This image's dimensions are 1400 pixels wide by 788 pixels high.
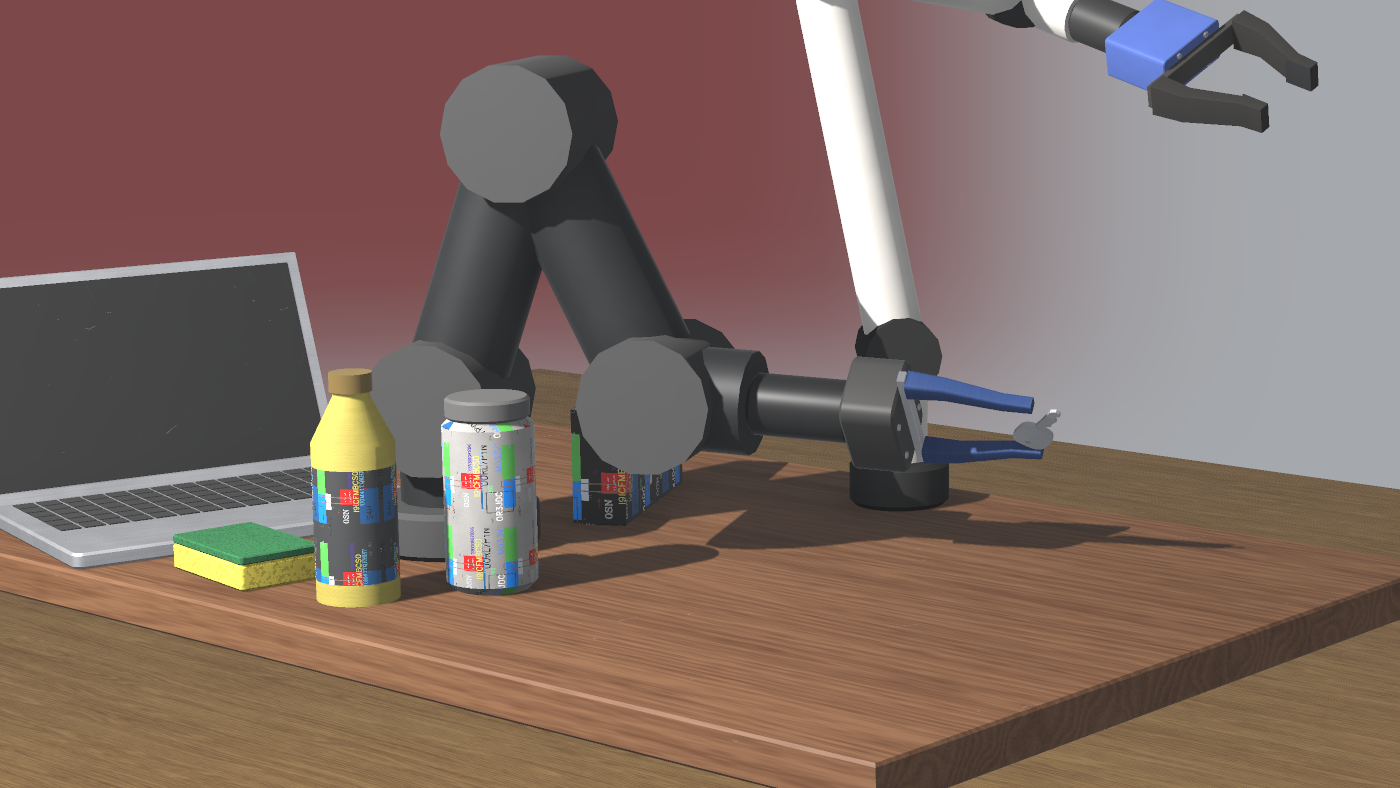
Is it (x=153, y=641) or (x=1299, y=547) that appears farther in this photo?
(x=153, y=641)

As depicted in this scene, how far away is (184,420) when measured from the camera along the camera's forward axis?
2479mm

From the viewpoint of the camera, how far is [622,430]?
7.169 feet

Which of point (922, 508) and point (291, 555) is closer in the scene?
point (291, 555)

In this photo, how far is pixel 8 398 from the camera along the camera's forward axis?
241.4 centimetres

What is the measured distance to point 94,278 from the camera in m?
2.477

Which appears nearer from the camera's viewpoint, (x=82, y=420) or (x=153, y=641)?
(x=82, y=420)

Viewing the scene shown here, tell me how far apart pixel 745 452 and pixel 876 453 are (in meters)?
0.097

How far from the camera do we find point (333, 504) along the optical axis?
2078 mm

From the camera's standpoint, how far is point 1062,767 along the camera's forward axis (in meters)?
4.817

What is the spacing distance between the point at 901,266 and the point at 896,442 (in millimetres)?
236

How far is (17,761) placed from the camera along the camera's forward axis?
4960mm

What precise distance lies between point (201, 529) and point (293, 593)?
18.4cm

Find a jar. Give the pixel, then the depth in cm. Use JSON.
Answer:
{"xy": [489, 492], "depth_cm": 209.7}

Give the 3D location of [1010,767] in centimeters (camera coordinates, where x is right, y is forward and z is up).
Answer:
(49.1, 482.2, -59.0)

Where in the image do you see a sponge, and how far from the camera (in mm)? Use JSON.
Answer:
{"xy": [245, 556], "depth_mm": 2136}

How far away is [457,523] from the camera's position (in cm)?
210.8

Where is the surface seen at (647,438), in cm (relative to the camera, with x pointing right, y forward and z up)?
(-3.8, 218.1, -3.2)

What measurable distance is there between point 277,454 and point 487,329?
1.213 ft
